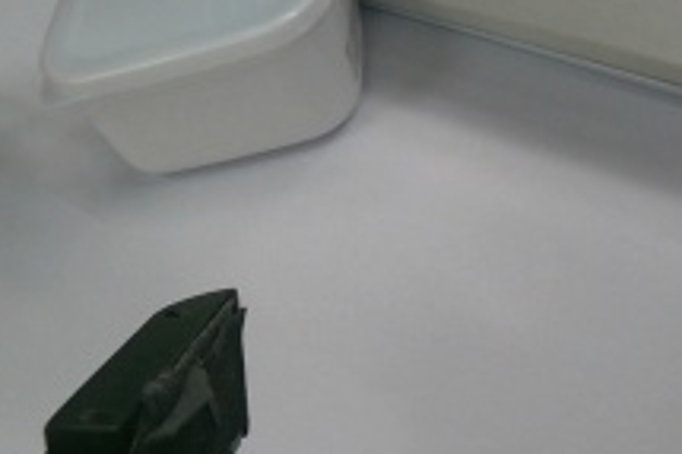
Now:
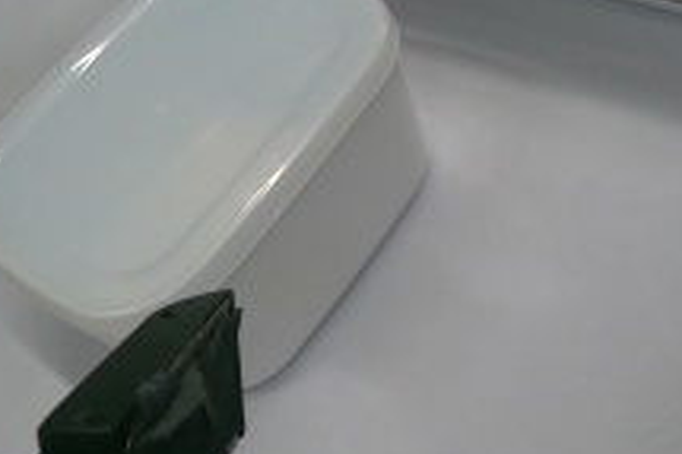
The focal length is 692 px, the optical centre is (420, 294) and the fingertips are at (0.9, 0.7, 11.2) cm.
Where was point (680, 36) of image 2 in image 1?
[654, 110]
